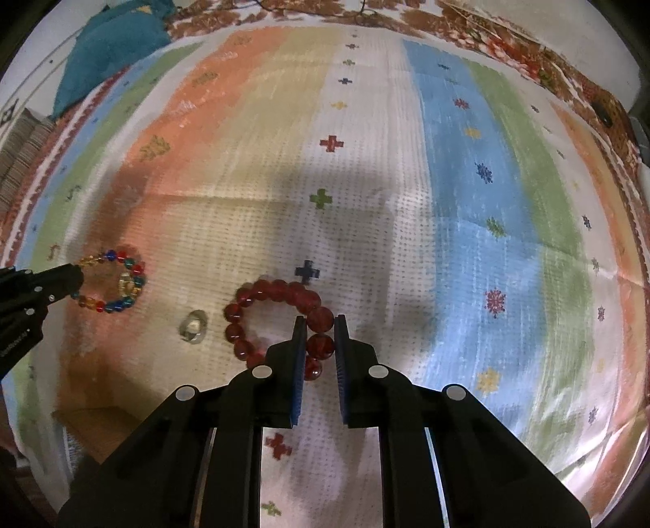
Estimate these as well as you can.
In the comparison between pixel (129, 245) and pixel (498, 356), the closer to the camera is pixel (498, 356).
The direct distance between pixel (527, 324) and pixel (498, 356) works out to 1.6 inches.
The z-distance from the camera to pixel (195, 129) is 8.2 inches.
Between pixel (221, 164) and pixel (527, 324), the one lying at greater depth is pixel (221, 164).
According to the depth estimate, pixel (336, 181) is 7.1 inches from the camera.
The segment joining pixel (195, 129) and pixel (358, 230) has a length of 8.0 inches.
